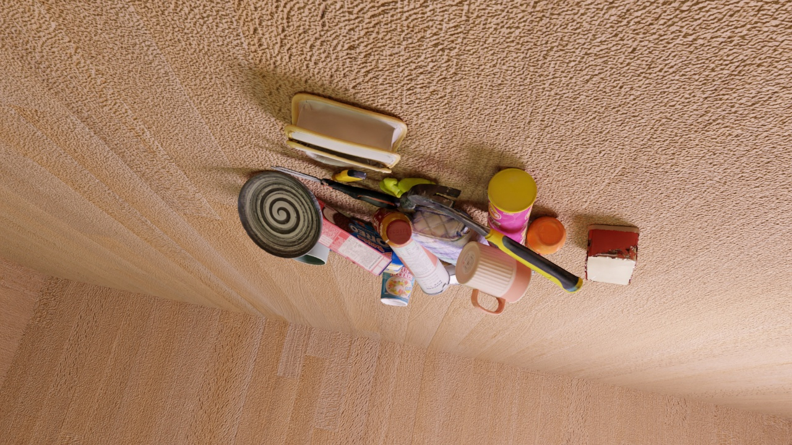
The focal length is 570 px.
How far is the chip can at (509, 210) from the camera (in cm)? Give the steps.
Edges: (514, 167), (514, 240)
Actual size across the view: about 11.9 cm
Apparent size = 240 - 167 = 73 px
Depth = focal length * actual size / apparent size = 570 * 11.9 / 73 = 92.9 cm
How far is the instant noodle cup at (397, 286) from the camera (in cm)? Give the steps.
Edges: (402, 267), (402, 306)
Actual size across the view: about 10.1 cm
Apparent size = 306 - 267 = 39 px
Depth = focal length * actual size / apparent size = 570 * 10.1 / 39 = 147.6 cm
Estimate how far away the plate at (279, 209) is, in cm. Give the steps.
Edges: (278, 171), (278, 257)
Actual size across the view: about 16.3 cm
Apparent size = 257 - 171 = 86 px
Depth = focal length * actual size / apparent size = 570 * 16.3 / 86 = 108.0 cm
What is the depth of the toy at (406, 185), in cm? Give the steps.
Edges: (379, 183), (435, 183)
Actual size across the view: about 9.5 cm
Apparent size = 435 - 379 = 56 px
Depth = focal length * actual size / apparent size = 570 * 9.5 / 56 = 96.7 cm
